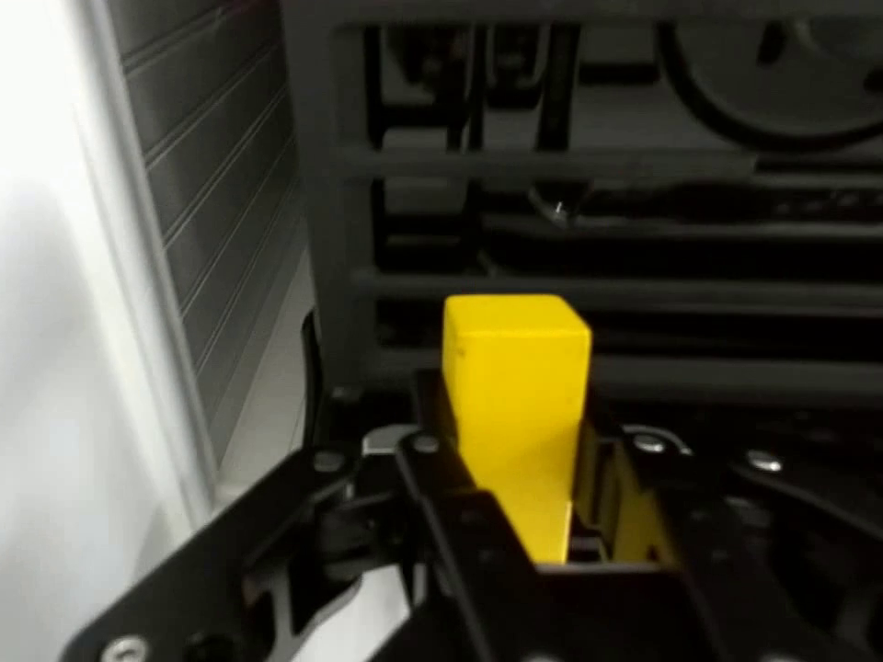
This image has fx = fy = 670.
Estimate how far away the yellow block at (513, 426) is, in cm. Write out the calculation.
Actual size ≈ 2.6 cm
Endpoints: (456, 423), (577, 430)
Apparent size = sqrt((577 - 456)^2 + (430 - 423)^2) = 121 px
Distance = focal length * actual size / apparent size = 670 * 2.6 / 121 = 14.4 cm
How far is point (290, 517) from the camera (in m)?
0.105
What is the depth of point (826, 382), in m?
0.272
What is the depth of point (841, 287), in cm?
25.8
